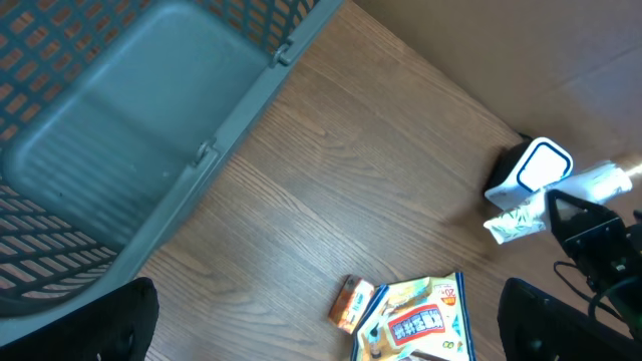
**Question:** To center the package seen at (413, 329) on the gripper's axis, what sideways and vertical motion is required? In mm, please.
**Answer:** Right: 134 mm, down: 335 mm.

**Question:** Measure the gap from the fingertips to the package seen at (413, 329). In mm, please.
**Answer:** 448 mm.

